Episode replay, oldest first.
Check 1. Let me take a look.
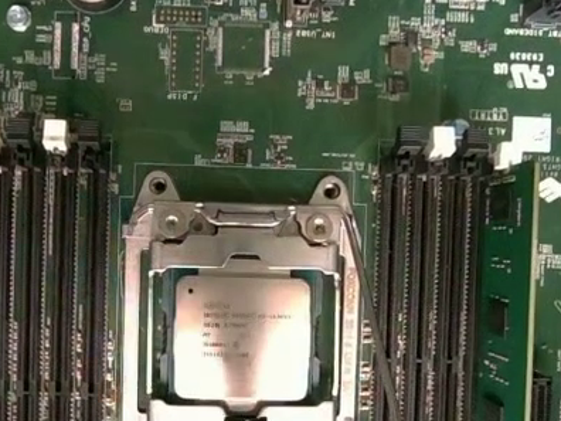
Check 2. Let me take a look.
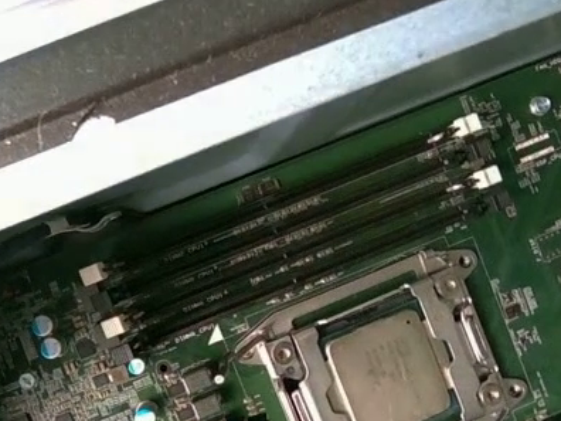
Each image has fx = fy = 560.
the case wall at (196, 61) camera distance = 7.0 centimetres
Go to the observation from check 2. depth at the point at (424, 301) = 22.2 centimetres
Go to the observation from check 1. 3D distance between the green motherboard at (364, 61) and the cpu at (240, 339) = 9.9 centimetres
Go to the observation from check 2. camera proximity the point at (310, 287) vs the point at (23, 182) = the point at (23, 182)
